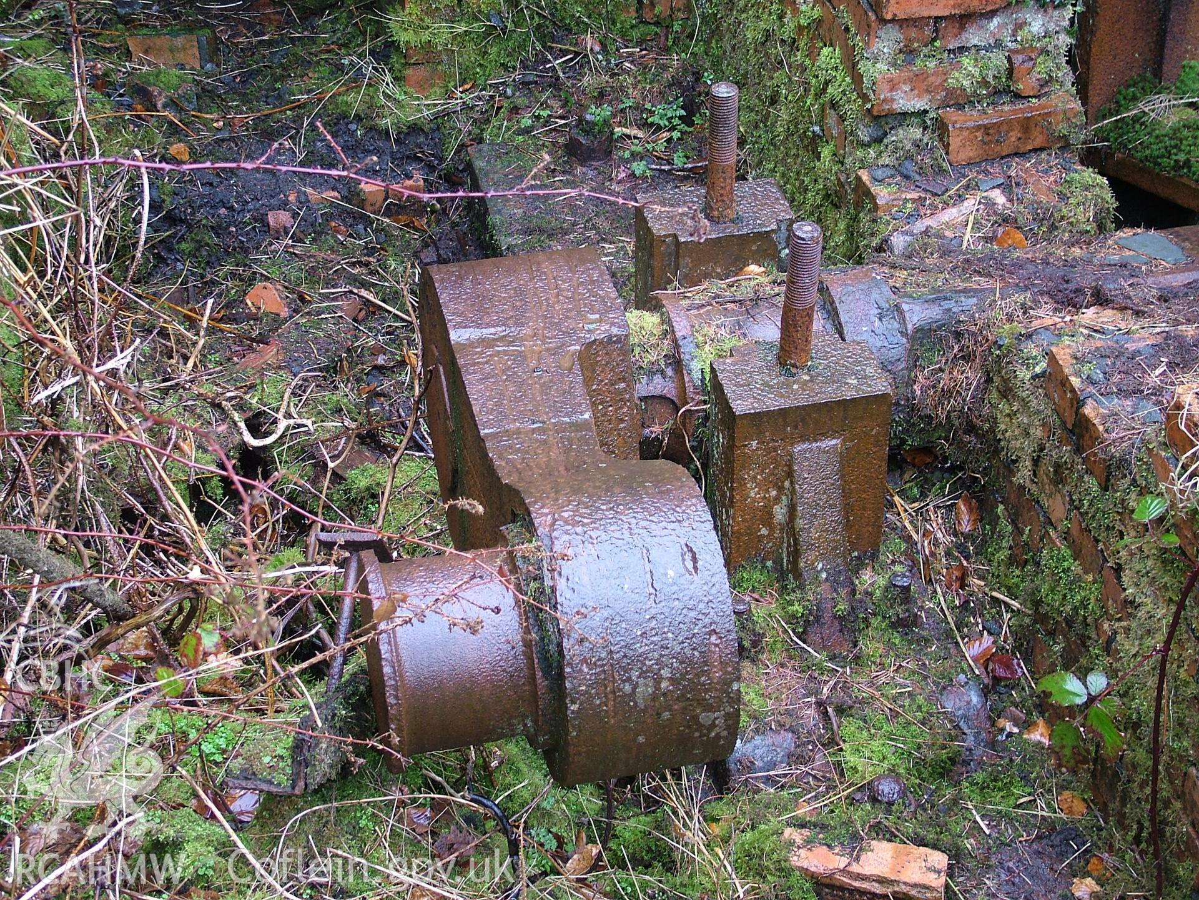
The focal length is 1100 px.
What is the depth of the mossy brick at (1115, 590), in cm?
263.3
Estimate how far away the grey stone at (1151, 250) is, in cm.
340.2
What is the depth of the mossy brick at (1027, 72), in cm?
392.2
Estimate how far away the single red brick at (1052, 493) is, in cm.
290.6
